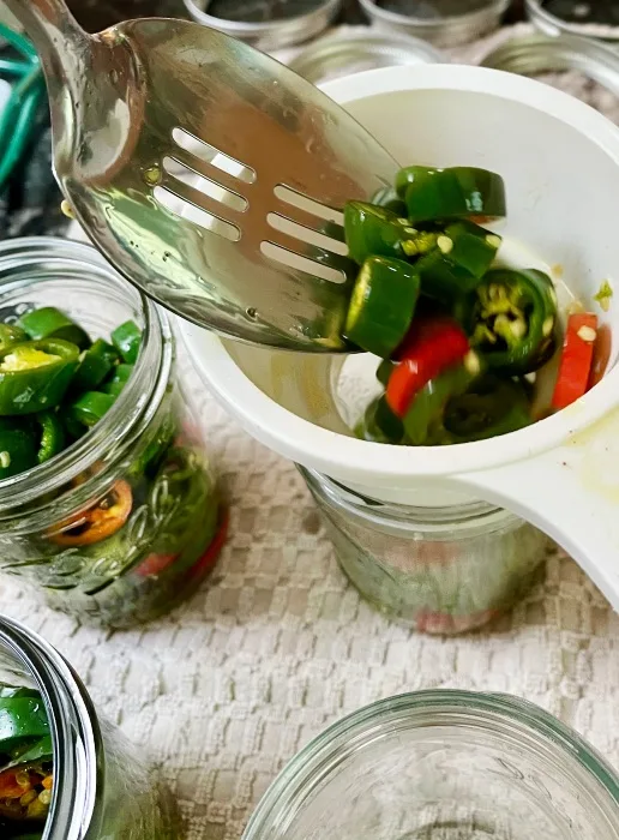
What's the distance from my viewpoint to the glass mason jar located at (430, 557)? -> 45.7 cm
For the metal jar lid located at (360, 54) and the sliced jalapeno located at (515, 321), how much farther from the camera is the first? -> 20.7 cm
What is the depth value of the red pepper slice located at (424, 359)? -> 42.6 cm
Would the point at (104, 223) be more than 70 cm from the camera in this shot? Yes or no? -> no
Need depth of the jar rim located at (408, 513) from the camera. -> 43.3 cm
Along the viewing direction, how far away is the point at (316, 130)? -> 43.9 cm
